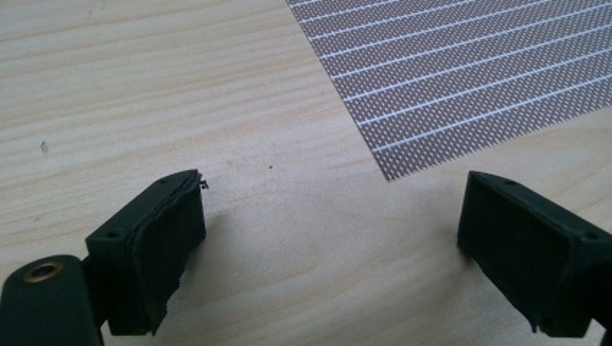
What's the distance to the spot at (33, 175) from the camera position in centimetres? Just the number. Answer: 11.0
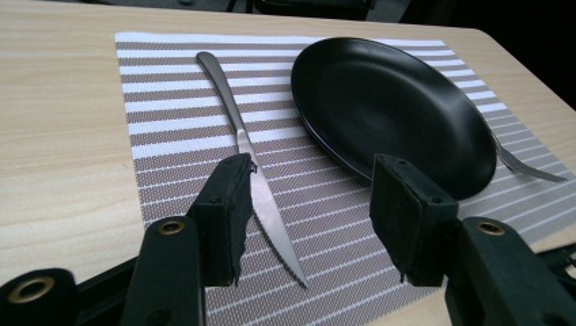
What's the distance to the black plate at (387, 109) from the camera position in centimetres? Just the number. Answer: 30.7
